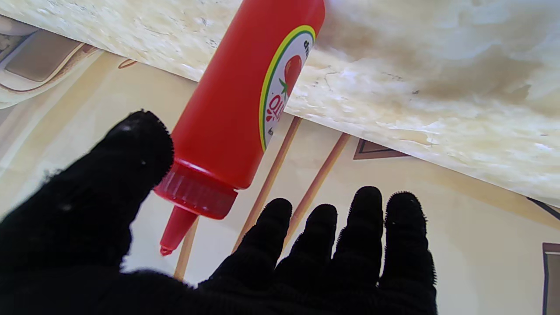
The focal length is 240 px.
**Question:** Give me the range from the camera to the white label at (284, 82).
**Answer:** About 11.6 cm

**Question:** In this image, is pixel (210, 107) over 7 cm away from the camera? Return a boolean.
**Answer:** True

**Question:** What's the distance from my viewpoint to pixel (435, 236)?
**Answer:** About 28.1 cm

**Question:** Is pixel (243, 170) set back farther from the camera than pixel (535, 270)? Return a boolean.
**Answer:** False

